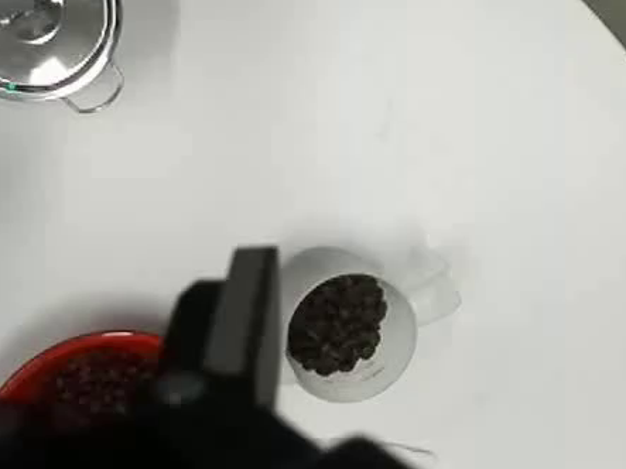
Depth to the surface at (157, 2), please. 64 cm
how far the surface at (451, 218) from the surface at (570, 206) 9 cm
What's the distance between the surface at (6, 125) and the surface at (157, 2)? 12 cm
